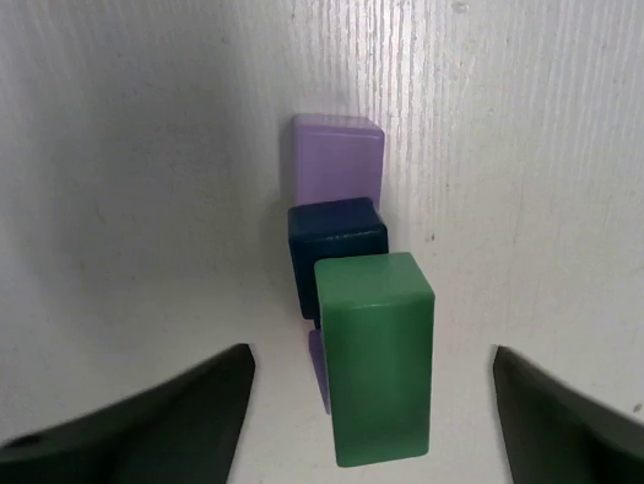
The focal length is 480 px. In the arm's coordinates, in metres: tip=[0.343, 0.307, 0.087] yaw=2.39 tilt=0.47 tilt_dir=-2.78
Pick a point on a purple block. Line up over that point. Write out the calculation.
Purple block: pixel (339, 150)
Where the gripper would land: (372, 355)
Error right in the picture ≈ -0.003 m
Error up in the picture ≈ 0.055 m
Picture right, in the arm's axes = (cos(yaw), sin(yaw)) = (cos(2.39), sin(2.39)) = (-0.731, 0.683)
Picture up, in the arm's axes = (-sin(yaw), cos(yaw)) = (-0.683, -0.731)
Move = error right * picture right + error up * picture up = -0.003 * (-0.731, 0.683) + 0.055 * (-0.683, -0.731) = (-0.035, -0.042) m
Target = tip + move = (0.343, 0.307) + (-0.035, -0.042) = (0.308, 0.265) m
Distance to move = sqrt((-0.035)^2 + (-0.042)^2) = 0.055 m
Lined up before the move (within 0.02 m)? 0.055 >= 0.02, so no
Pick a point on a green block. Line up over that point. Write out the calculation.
Green block: pixel (374, 297)
Where the gripper would land: (372, 355)
Error right in the picture ≈ -0.002 m
Error up in the picture ≈ 0.027 m
Picture right, in the arm's axes = (cos(yaw), sin(yaw)) = (cos(2.39), sin(2.39)) = (-0.731, 0.683)
Picture up, in the arm's axes = (-sin(yaw), cos(yaw)) = (-0.683, -0.731)
Move = error right * picture right + error up * picture up = -0.002 * (-0.731, 0.683) + 0.027 * (-0.683, -0.731) = (-0.017, -0.021) m
Target = tip + move = (0.343, 0.307) + (-0.017, -0.021) = (0.326, 0.286) m
Distance to move = sqrt((-0.017)^2 + (-0.021)^2) = 0.027 m
Lined up before the move (within 0.02 m)? 0.027 >= 0.02, so no
